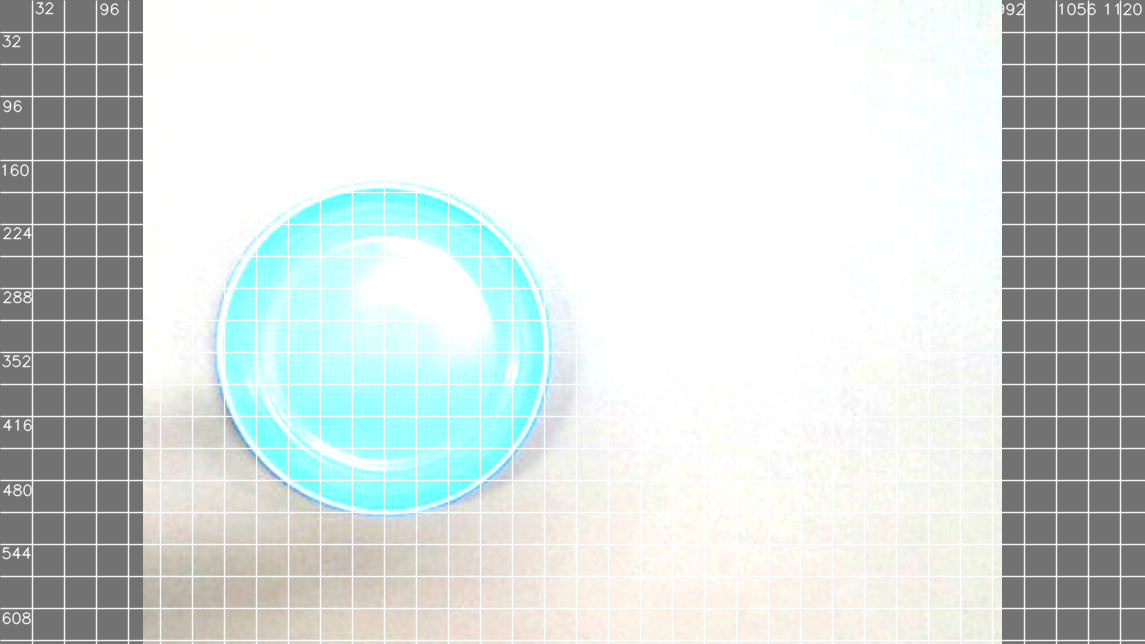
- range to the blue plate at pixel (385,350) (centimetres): 58
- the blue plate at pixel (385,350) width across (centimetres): 20
